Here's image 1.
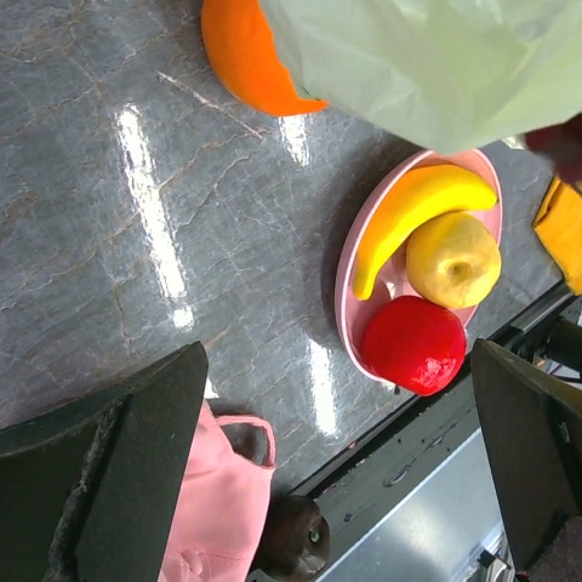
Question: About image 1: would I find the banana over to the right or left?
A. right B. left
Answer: A

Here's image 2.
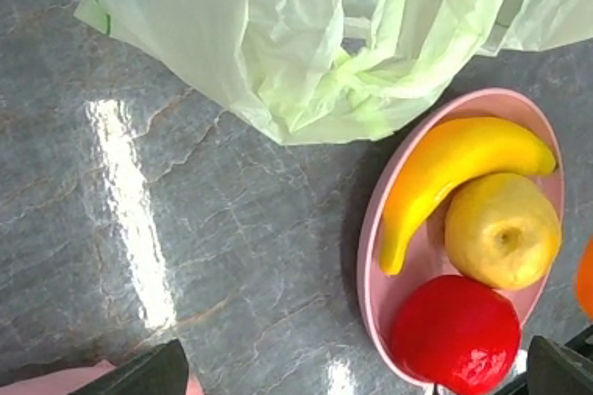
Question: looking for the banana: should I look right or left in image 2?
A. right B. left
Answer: A

